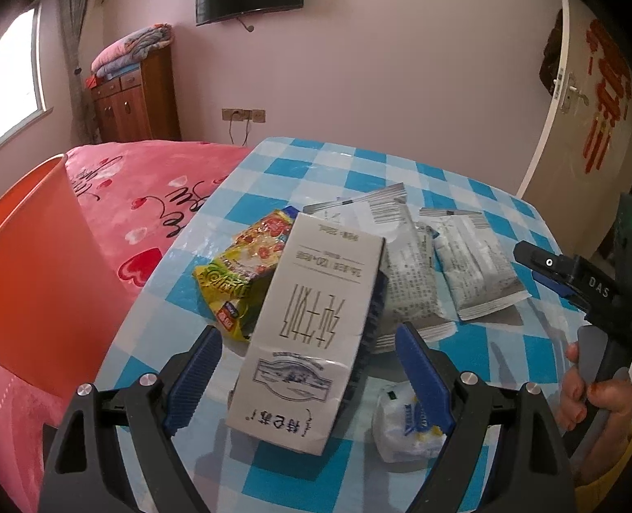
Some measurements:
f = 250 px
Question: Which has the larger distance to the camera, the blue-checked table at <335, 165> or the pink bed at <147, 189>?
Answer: pink bed

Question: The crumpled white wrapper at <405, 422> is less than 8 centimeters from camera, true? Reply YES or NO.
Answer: NO.

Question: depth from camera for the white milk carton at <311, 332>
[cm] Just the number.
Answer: 12.2

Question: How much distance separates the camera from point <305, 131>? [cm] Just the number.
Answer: 142.0

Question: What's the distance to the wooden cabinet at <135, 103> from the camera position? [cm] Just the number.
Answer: 121.1

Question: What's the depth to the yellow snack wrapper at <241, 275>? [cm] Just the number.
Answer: 16.8

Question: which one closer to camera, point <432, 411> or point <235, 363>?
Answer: point <432, 411>

